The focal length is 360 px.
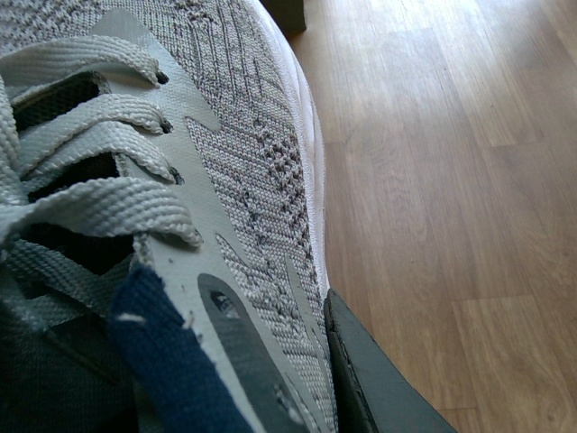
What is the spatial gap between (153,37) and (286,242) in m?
0.07

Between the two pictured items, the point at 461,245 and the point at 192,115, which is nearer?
the point at 192,115

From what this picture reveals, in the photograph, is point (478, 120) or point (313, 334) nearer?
point (313, 334)

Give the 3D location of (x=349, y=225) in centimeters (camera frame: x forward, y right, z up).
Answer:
(58.7, 9.9, -0.9)

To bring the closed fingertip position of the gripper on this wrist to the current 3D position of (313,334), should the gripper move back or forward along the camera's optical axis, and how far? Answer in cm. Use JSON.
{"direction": "back", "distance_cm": 2.1}

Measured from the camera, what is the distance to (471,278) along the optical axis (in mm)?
533

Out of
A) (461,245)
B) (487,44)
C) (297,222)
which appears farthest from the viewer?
(487,44)

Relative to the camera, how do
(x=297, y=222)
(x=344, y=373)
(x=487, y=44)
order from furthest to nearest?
(x=487, y=44) > (x=297, y=222) > (x=344, y=373)

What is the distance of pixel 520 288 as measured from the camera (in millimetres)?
520

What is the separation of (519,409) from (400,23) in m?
0.77

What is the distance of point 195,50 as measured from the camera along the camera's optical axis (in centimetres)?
9.9

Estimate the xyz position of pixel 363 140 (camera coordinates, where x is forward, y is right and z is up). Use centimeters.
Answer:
(65.6, 13.7, 14.6)

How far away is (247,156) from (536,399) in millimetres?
544

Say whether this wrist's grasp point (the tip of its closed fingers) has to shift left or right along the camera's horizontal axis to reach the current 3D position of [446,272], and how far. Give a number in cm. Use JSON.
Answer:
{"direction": "right", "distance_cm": 23.0}

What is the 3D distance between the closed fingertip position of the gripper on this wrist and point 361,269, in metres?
0.47

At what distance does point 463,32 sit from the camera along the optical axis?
774mm

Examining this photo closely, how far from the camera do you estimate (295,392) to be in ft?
0.21

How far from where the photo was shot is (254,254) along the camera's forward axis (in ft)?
0.26

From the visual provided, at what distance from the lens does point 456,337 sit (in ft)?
1.63

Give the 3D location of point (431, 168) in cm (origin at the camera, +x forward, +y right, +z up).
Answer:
(61.9, 24.7, 9.0)

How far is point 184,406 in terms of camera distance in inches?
2.83

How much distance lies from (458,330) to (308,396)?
51.0 centimetres

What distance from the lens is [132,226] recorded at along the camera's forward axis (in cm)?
7.0

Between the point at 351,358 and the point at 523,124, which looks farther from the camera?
the point at 523,124

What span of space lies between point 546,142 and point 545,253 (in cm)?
21.7

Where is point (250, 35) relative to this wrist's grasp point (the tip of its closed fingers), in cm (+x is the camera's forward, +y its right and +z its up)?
(1.1, -2.0, 8.0)

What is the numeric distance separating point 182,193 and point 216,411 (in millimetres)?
44
